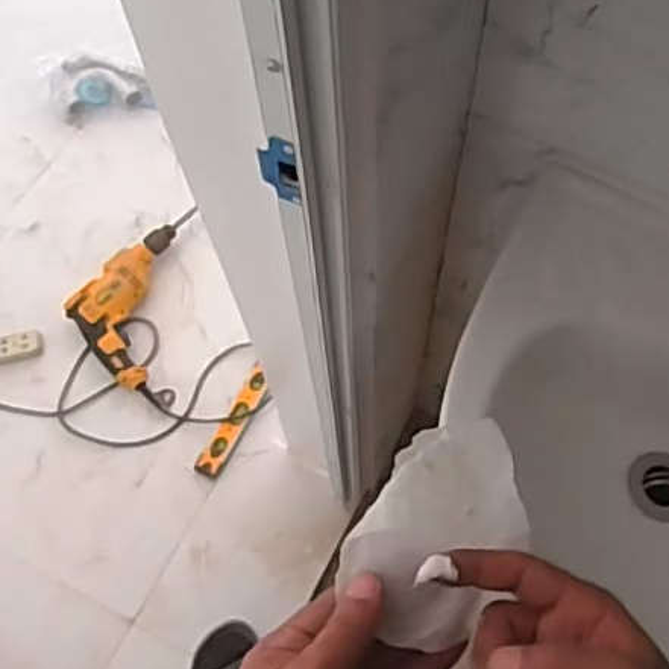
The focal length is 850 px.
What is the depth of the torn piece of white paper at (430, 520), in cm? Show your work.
Edges: (507, 442), (378, 636)
True size ≈ 11.8 cm
Size in the image = √((507 - 378)² + (636 - 442)²) = 233 px
Depth = focal length × true size / size in the image = 850 × 11.8 / 233 = 43.0 cm
